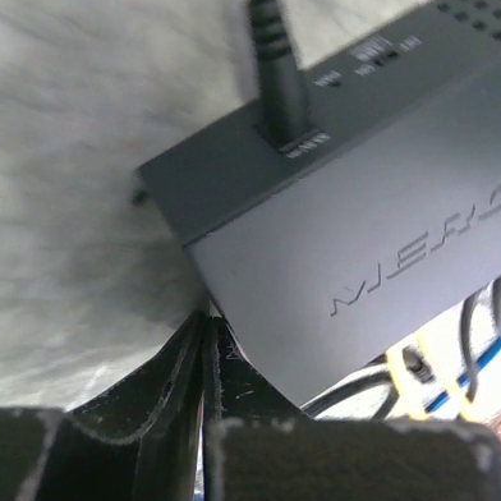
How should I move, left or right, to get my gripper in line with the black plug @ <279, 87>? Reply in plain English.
From the hand's current position, the black plug @ <279, 87> is to the right.
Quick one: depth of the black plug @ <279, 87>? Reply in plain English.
Judging by eye, the black plug @ <279, 87> is 8.8 cm from the camera.
